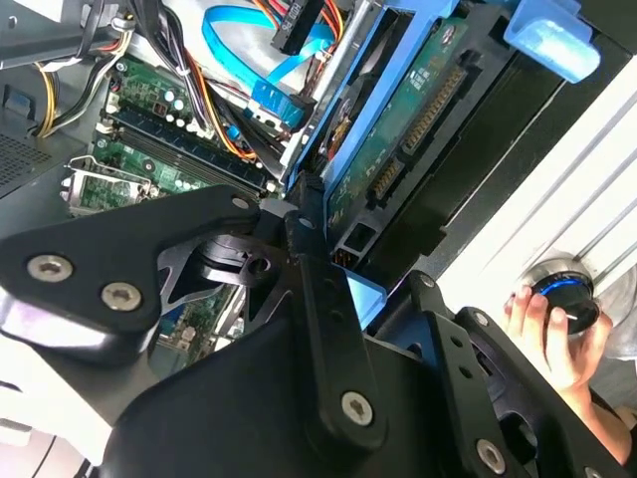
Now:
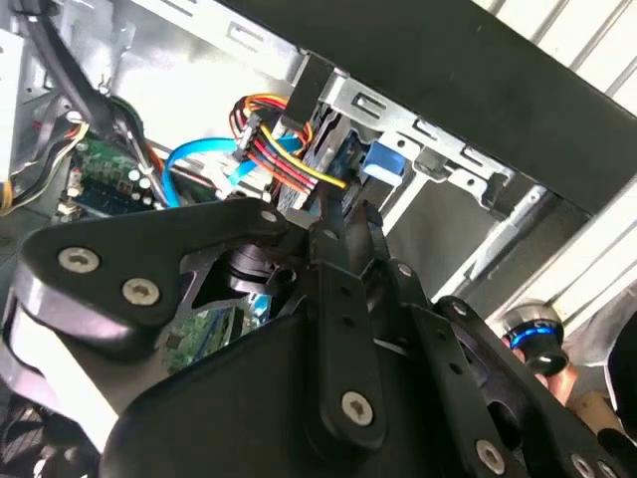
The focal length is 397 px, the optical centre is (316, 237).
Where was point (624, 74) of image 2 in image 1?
out of view
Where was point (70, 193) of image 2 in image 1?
[108, 110]
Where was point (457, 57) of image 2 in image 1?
out of view
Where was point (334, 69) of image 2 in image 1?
out of view
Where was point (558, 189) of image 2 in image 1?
[598, 24]
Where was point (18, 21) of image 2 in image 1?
out of view
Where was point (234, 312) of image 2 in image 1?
hidden
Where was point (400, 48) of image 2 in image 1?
out of view
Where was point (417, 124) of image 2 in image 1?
out of view
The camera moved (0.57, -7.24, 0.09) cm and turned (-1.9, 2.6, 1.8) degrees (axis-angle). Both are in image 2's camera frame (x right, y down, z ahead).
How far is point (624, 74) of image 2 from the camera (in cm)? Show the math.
Match in image 1: out of view, so can't triangulate
Estimated depth ≈ 30.2 cm
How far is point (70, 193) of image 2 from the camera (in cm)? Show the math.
Match in image 1: (108, 110)
Lens distortion: small
With the camera's turn undone = (108, 110) rotated by (1.9, -2.6, -1.8) degrees = (78, 99)
Disparity in y = 99 - 193 = -94 px
Pixels from centre = 99 - 237 = -138 px
Depth = (focal length * move down - pixels from centre * move ahead) / disparity = (397 * (-7.24) - (-138) * 0.09) / (-94) = (-2874.28 - (-12.42)) / (-94) = -2861.86 / (-94) = 30.4 cm
